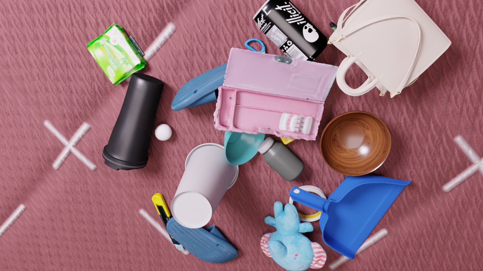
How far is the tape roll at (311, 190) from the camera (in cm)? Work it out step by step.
Opposite edges: (289, 198), (326, 198)
Real size across the view ~ 9.3 cm
Apparent size = 326 - 289 = 37 px
Focal length ~ 350 px
Distance = focal length * real size / apparent size = 350 * 9.3 / 37 = 88.0 cm
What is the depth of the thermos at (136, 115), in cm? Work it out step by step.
Opposite edges: (151, 76), (120, 169)
Real size across the view ~ 23.1 cm
Apparent size = sqrt((151 - 120)**2 + (169 - 76)**2) = 98 px
Distance = focal length * real size / apparent size = 350 * 23.1 / 98 = 82.5 cm
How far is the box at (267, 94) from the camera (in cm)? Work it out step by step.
Opposite edges: (219, 87), (324, 106)
Real size across the view ~ 22.0 cm
Apparent size = sqrt((324 - 219)**2 + (106 - 87)**2) = 107 px
Distance = focal length * real size / apparent size = 350 * 22.0 / 107 = 72.0 cm
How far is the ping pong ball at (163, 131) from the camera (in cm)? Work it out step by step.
Opposite edges: (154, 132), (172, 132)
Real size across the view ~ 4.3 cm
Apparent size = 172 - 154 = 18 px
Distance = focal length * real size / apparent size = 350 * 4.3 / 18 = 83.6 cm
